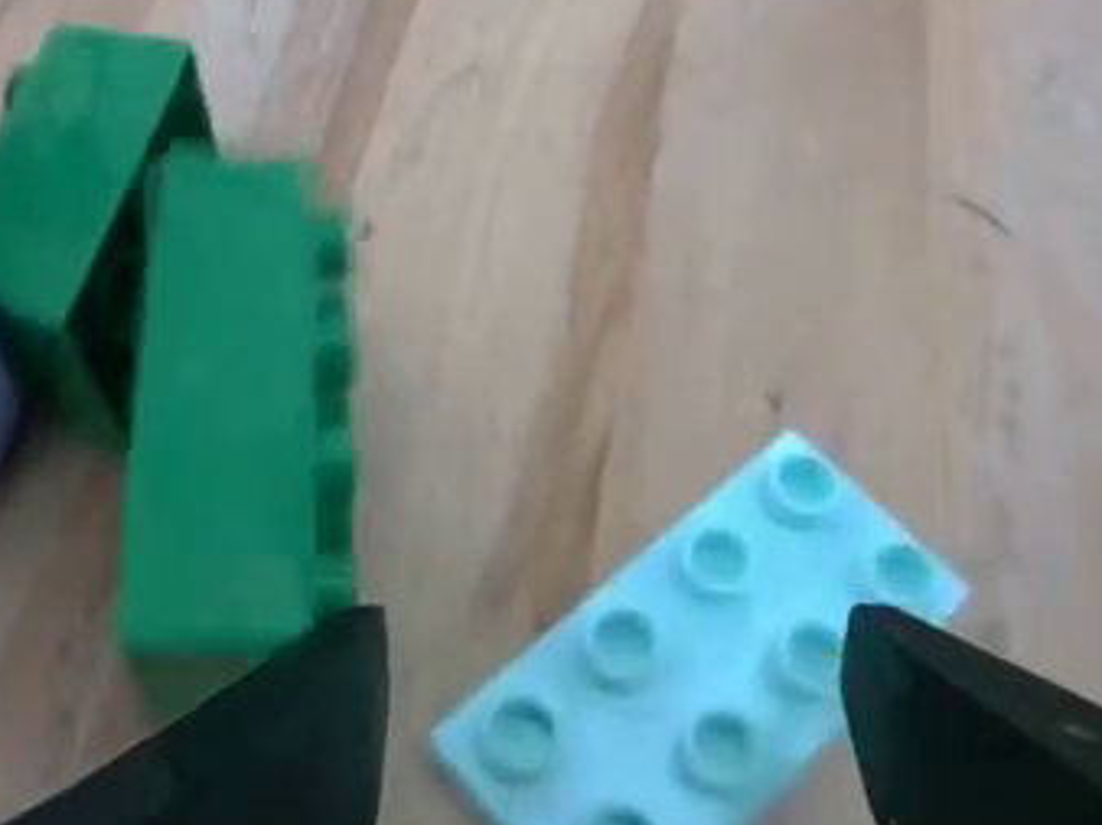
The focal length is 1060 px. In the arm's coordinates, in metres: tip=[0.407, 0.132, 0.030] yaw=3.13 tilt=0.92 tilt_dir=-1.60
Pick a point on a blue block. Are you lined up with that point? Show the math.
Blue block: pixel (621, 751)
Where the gripper would land if lowered vertically: (599, 715)
Error right in the image ≈ 0.002 m
Error up in the image ≈ -0.005 m
Image right, in the arm's axes = (cos(yaw), sin(yaw)) = (cos(3.13), sin(3.13)) = (-1.000, 0.012)
Image up, in the arm's axes = (-sin(yaw), cos(yaw)) = (-0.012, -1.000)
Move = error right × image right + error up × image up = 0.002 × (-1.000, 0.012) + (-0.005) × (-0.012, -1.000) = (-0.002, 0.005) m
New position = tip + move = (0.407, 0.132) + (-0.002, 0.005) = (0.405, 0.137) m
Length of the move = √((-0.002)² + 0.005²) = 0.005 m
Lined up (within 0.02 m)? 0.005 < 0.02, so yes
